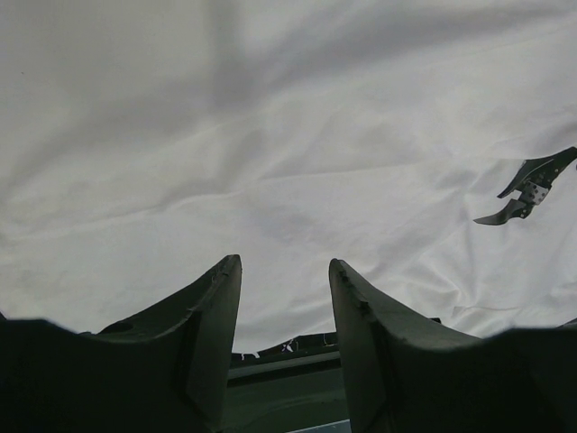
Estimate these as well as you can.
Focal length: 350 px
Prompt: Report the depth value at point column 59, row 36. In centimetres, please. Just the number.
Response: 16.4

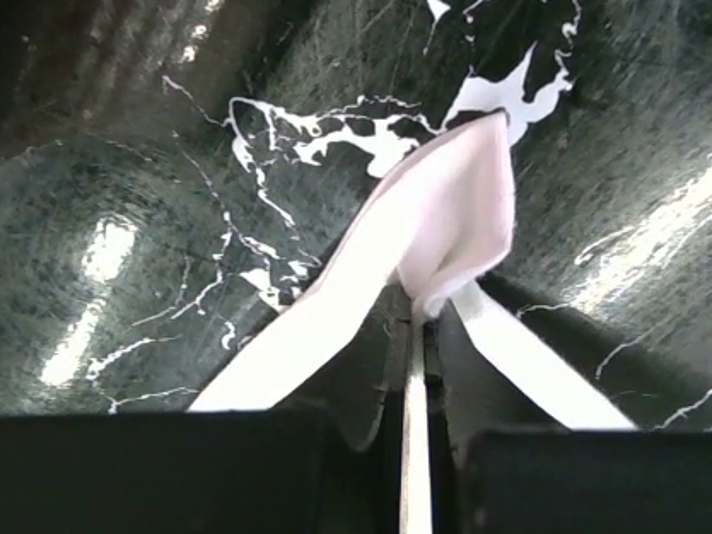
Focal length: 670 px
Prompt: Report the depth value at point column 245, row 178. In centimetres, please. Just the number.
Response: 13.9

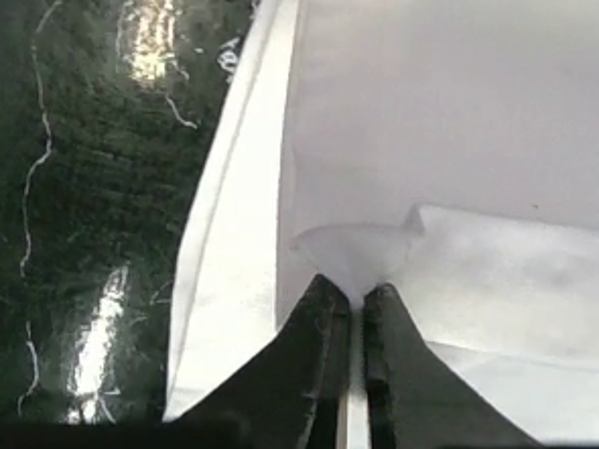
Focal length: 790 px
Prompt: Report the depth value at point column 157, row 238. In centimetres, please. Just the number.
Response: 26.9

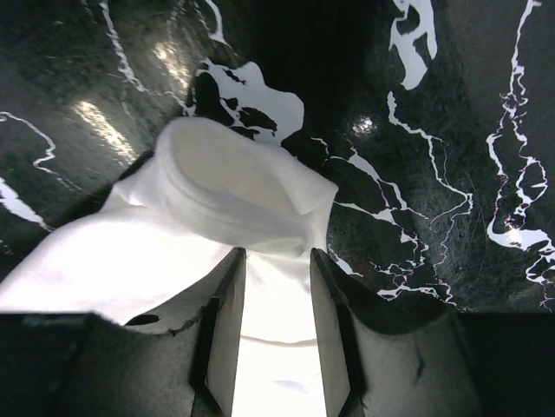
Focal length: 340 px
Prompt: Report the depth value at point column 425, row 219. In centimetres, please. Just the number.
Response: 15.8

